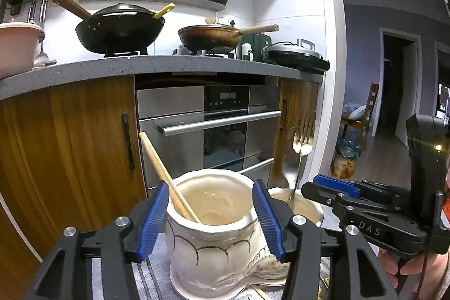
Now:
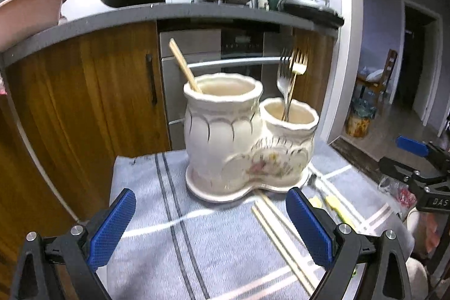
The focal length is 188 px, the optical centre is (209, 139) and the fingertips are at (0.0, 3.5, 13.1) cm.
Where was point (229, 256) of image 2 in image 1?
out of view
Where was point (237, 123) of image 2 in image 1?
[233, 248]
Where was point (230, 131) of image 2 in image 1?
[224, 257]
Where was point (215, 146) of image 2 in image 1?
[205, 269]
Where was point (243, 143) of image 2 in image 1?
[238, 263]
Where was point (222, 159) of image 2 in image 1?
[214, 279]
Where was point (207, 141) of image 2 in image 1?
[195, 265]
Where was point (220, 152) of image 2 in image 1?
[212, 273]
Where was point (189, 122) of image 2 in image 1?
[170, 239]
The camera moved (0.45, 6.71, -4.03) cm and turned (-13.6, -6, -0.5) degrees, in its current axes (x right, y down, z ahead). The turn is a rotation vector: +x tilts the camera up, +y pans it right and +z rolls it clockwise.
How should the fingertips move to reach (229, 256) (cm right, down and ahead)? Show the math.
Same point in image 1: out of view, so can't triangulate
Depth ≈ 18.5 cm
Right of the camera ≈ 2.4 cm
Down from the camera ≈ 13.4 cm
Offset = (right, down, depth) - fingertips = (2.4, 13.4, 18.5) - (0.0, 3.5, 13.1) = (2.4, 9.9, 5.4) cm
Is that point where the fingertips would close? no
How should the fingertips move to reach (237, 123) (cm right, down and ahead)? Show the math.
Same point in image 1: (233, 248)
Lens distortion: too large to triangulate
Depth ≈ 17.9 cm
Right of the camera = (x - centre x) · depth / focal length = (237 - 209) · 17.9 / 188 = 2.7 cm
Down from the camera = (y - centre y) · depth / focal length = (123 - 139) · 17.9 / 188 = -1.5 cm
Offset = (right, down, depth) - fingertips = (2.7, -1.5, 17.9) - (0.0, 3.5, 13.1) = (2.7, -5.0, 4.8) cm
Is that point where the fingertips would close? no
